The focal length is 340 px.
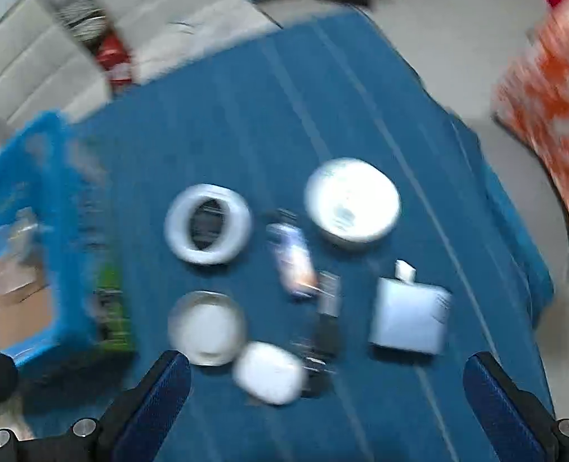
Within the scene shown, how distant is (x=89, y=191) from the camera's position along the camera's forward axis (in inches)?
12.52

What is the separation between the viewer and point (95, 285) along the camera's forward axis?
0.278 metres

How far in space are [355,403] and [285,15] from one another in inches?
65.11

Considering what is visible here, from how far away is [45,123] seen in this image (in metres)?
0.300

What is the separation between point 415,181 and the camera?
1.017 ft

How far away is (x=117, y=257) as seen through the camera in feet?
1.132

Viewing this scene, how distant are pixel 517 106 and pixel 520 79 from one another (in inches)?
2.42

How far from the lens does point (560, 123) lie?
0.456m

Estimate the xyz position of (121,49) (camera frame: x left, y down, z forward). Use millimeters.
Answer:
(779, -846, 1314)

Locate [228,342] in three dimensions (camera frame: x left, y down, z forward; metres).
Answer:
(0.050, 0.095, 0.283)

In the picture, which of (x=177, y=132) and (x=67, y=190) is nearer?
(x=67, y=190)

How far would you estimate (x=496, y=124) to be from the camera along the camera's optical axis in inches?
24.01

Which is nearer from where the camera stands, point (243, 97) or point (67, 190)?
point (67, 190)

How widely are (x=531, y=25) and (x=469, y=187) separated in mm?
1701

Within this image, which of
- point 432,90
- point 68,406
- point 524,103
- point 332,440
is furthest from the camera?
point 432,90

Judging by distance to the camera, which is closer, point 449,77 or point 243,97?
point 243,97

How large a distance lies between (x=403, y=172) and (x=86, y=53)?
1.032 metres

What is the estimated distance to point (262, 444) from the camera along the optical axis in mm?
268

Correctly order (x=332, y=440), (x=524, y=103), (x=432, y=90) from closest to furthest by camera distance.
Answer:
(x=332, y=440) < (x=524, y=103) < (x=432, y=90)

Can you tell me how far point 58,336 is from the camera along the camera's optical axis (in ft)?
0.706

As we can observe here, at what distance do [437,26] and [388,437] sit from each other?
5.271 ft

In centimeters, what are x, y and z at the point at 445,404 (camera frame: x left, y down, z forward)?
(-13.6, 14.9, 24.6)

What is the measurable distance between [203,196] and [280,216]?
7.6 centimetres
